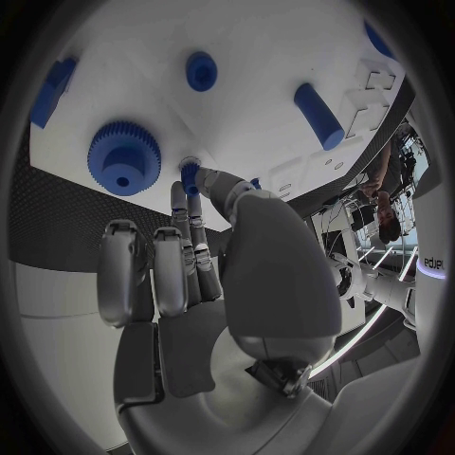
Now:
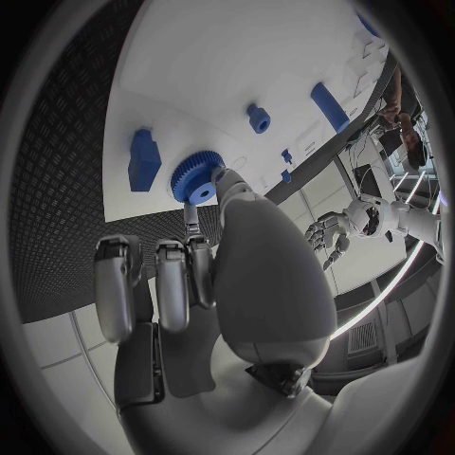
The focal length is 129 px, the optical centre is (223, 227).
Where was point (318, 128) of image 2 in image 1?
[299, 166]
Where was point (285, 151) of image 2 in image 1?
[256, 180]
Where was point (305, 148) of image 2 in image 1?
[280, 188]
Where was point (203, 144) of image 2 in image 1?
[140, 109]
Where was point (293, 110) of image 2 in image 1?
[270, 120]
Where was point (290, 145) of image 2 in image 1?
[262, 174]
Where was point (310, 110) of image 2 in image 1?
[292, 134]
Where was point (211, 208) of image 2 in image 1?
[159, 217]
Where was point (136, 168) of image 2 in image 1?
moved
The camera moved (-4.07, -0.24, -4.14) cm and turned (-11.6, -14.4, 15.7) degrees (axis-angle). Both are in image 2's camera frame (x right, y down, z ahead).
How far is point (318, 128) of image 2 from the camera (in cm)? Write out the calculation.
Same point in image 1: (299, 166)
Lens distortion: too large to triangulate
Depth by eye: about 17.4 cm
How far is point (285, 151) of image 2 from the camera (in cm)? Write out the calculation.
Same point in image 1: (256, 180)
Lens distortion: too large to triangulate
Depth by eye: about 19.7 cm
